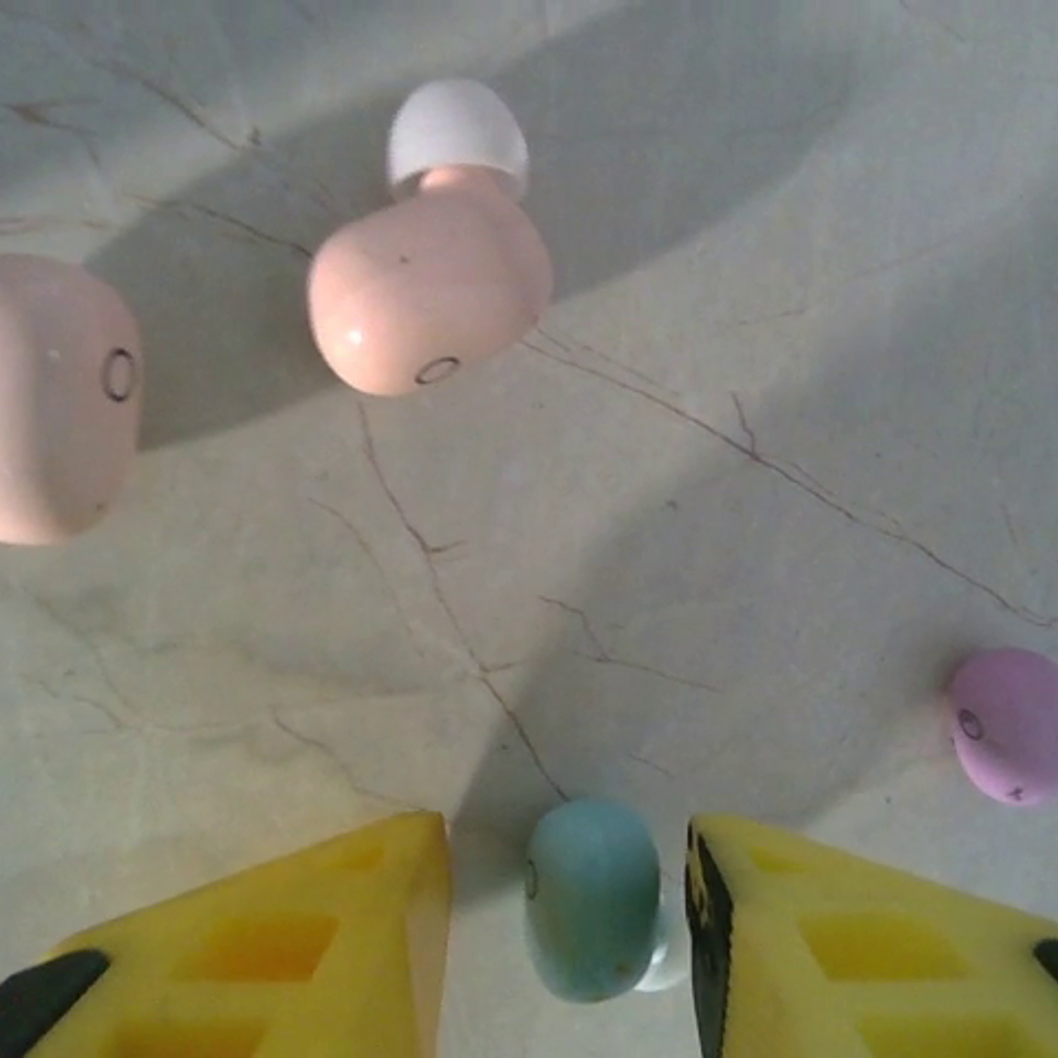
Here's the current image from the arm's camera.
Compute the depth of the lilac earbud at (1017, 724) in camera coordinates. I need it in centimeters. around 10.9 cm
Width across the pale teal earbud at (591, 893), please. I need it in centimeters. around 1.5 cm
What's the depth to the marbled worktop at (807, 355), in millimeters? around 101 mm
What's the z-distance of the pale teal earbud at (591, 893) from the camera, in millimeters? around 89 mm
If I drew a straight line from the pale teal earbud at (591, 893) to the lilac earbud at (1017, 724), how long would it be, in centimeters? around 6.0 cm
